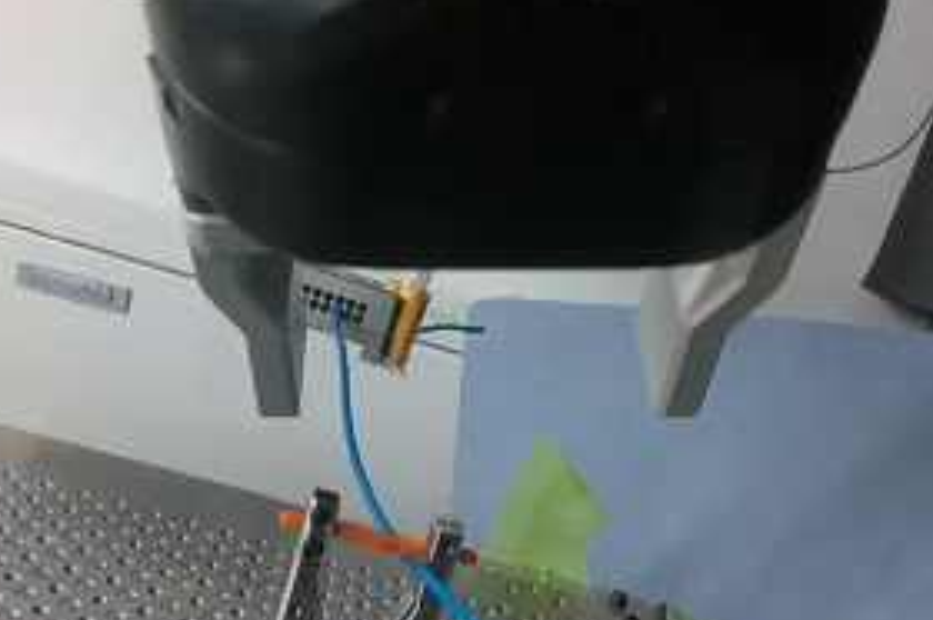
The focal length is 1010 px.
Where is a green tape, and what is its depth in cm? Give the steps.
Location: (551, 518)
Edges: (534, 577), (566, 461)
Apparent span = √((566 − 534)² + (577 − 461)²) = 120 px
True span ≈ 7.6 cm
Distance from the camera = focal length × true span / apparent span = 1010 × 7.6 / 120 = 64.0 cm
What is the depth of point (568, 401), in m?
0.968
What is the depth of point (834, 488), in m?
0.889
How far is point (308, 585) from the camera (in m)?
0.198
